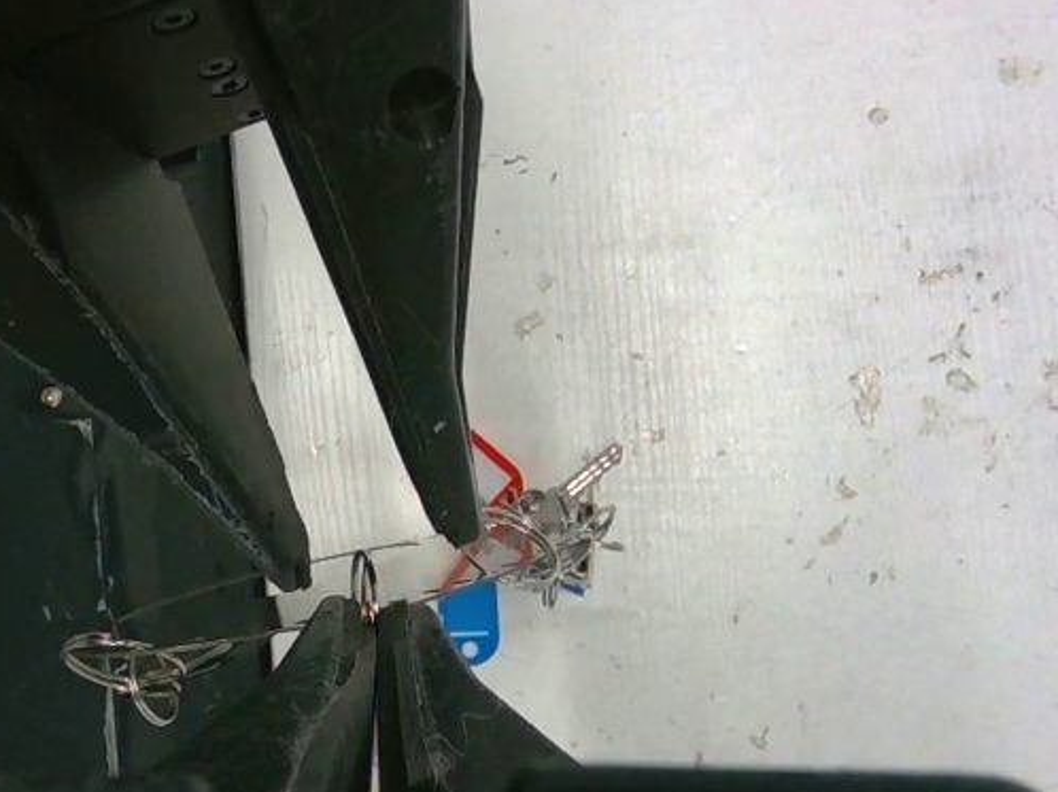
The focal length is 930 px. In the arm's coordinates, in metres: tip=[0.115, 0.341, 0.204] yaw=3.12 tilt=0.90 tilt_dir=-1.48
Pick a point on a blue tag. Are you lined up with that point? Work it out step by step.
Blue tag: pixel (470, 606)
Going straight down, the gripper lands at: (460, 557)
Gap right in the picture ≈ 0.004 m
Gap up in the picture ≈ -0.018 m
Picture right, in the arm's axes = (cos(yaw), sin(yaw)) = (cos(3.12), sin(3.12)) = (-1.000, 0.022)
Picture up, in the arm's axes = (-sin(yaw), cos(yaw)) = (-0.022, -1.000)
Move = gap right · picture right + gap up · picture up = 0.004 · (-1.000, 0.022) + (-0.018) · (-0.022, -1.000) = (-0.004, 0.018) m
Target = tip + move = (0.115, 0.341) + (-0.004, 0.018) = (0.111, 0.359) m
Length of the move = √((-0.004)² + 0.018²) = 0.018 m
Lined up (within 0.02 m)? 0.018 < 0.02, so yes
